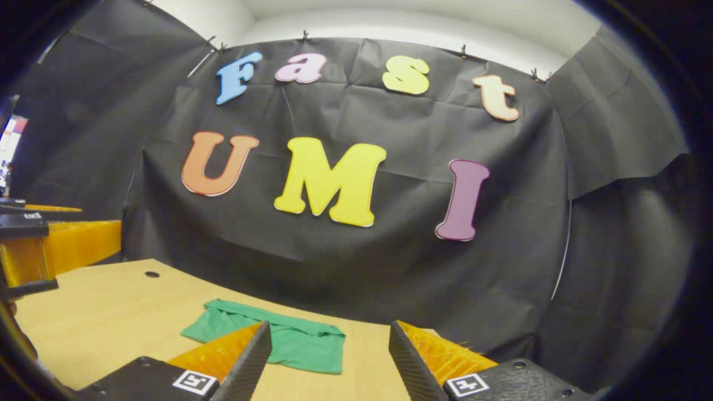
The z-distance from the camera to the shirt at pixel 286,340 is 48.1 centimetres.
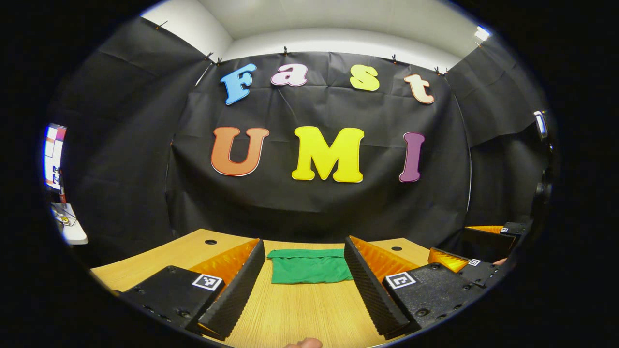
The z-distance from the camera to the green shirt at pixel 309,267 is 42.7 centimetres.
